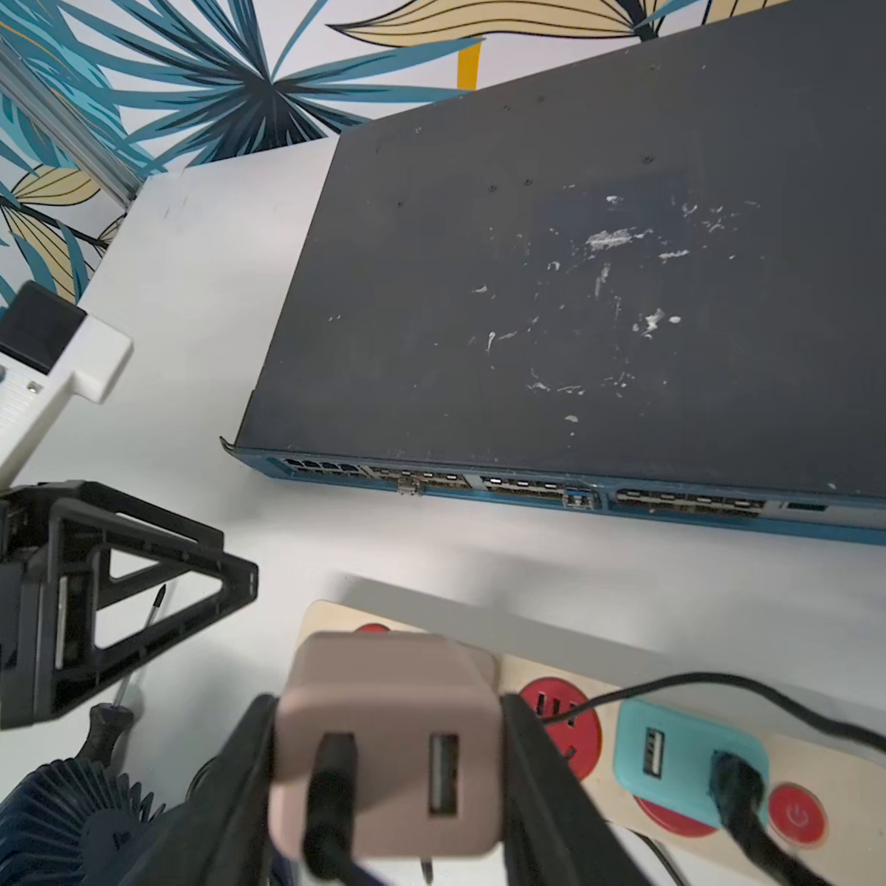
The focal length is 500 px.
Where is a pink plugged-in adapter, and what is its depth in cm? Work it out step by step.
Pixel: (400, 690)
Opposite edges: (274, 745), (502, 744)
Apparent size = sqrt((502 - 274)^2 + (745 - 744)^2) = 228 px
True size: about 3.8 cm
Depth = focal length * true size / apparent size = 500 * 3.8 / 228 = 8.3 cm
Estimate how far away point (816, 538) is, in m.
0.222
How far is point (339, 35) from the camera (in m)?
0.449
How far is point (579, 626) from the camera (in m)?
0.248
